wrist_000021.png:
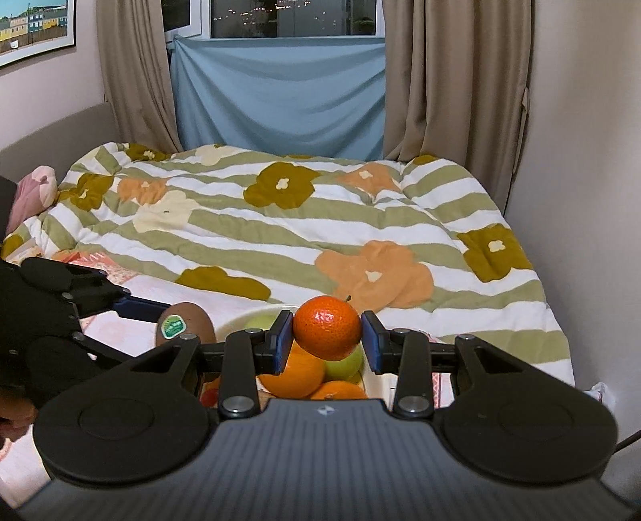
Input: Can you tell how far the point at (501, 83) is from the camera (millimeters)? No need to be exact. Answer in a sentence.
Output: The camera sees the point at (501, 83) at a depth of 963 mm.
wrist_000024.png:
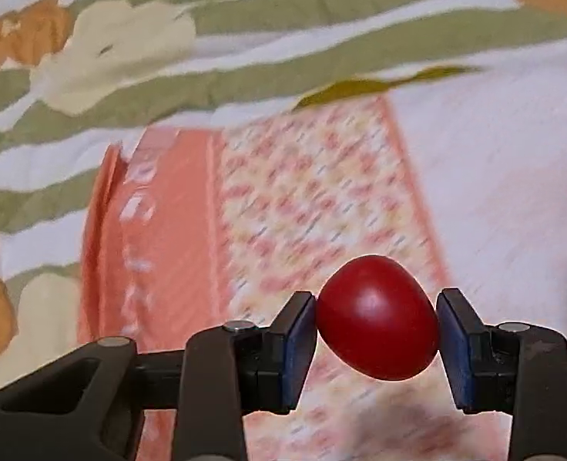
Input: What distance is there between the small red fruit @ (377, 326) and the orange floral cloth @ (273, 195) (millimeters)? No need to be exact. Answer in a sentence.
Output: The distance separating the small red fruit @ (377, 326) and the orange floral cloth @ (273, 195) is roughly 191 mm.
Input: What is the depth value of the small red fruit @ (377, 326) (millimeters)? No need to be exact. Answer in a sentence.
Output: The z-distance from the camera to the small red fruit @ (377, 326) is 140 mm.
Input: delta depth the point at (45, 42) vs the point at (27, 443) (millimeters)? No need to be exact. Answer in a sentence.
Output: The depth gap between the point at (27, 443) and the farther point at (45, 42) is 749 mm.
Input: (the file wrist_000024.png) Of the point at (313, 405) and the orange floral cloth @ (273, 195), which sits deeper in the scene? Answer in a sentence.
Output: Comparing the point at (313, 405) with the orange floral cloth @ (273, 195), the object at greater depth is the orange floral cloth @ (273, 195).
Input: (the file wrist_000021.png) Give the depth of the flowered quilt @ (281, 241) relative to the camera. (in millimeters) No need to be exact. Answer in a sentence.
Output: The flowered quilt @ (281, 241) has a depth from the camera of 785 mm.
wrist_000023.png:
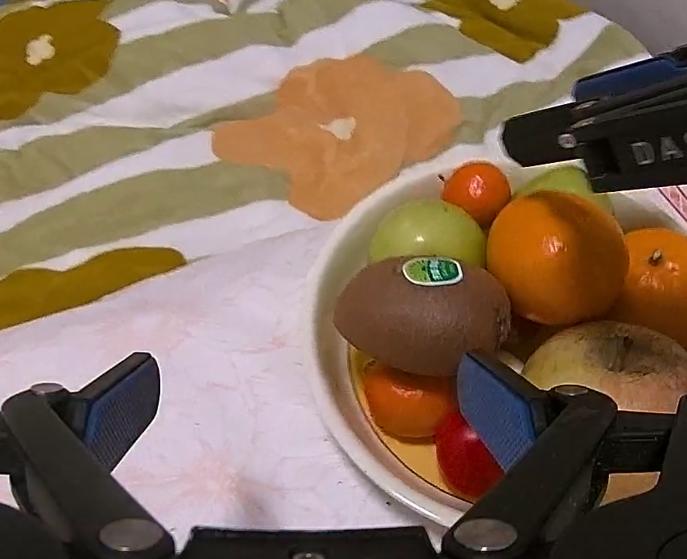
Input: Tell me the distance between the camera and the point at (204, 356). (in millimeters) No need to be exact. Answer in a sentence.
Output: The camera depth at the point at (204, 356) is 279 mm.
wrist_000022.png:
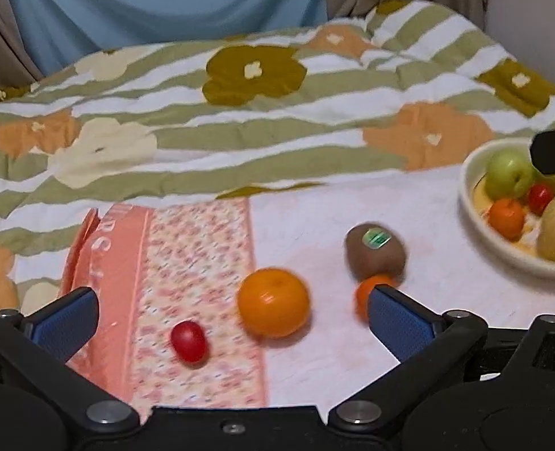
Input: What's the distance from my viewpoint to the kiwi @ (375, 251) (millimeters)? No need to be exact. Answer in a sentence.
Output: From the look of it, the kiwi @ (375, 251) is 347 mm from the camera.
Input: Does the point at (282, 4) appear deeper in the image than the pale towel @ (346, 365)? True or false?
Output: True.
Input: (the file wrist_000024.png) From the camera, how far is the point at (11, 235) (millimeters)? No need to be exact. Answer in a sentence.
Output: The estimated depth of the point at (11, 235) from the camera is 654 mm.
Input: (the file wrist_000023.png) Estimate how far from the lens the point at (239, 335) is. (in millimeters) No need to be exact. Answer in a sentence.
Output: The point at (239, 335) is at a depth of 286 mm.
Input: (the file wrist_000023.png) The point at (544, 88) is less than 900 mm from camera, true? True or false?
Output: True.
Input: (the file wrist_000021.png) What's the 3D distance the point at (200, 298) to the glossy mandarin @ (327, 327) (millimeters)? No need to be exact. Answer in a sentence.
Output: distance from the point at (200, 298) to the glossy mandarin @ (327, 327) is roughly 322 mm
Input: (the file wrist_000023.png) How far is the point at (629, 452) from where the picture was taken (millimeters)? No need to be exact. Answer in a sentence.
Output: The point at (629, 452) sits 96 mm from the camera.
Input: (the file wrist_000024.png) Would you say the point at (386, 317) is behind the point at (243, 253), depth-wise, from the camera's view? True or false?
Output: False.
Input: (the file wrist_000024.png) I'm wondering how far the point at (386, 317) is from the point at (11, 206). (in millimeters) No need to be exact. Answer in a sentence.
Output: The distance from the point at (11, 206) to the point at (386, 317) is 661 mm.
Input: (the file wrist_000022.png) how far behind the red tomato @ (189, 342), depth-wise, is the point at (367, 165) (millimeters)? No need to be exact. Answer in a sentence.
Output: The camera's distance to the point at (367, 165) is greater than its distance to the red tomato @ (189, 342) by 446 mm.
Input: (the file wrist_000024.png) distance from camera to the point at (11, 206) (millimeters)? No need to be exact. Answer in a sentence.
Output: The camera is separated from the point at (11, 206) by 682 mm.
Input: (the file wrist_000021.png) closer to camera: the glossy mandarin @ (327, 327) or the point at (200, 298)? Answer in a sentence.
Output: Of the glossy mandarin @ (327, 327) and the point at (200, 298), nearest the camera position is the glossy mandarin @ (327, 327).
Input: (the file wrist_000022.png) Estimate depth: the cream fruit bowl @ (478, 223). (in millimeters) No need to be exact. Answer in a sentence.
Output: The z-distance from the camera to the cream fruit bowl @ (478, 223) is 360 mm.
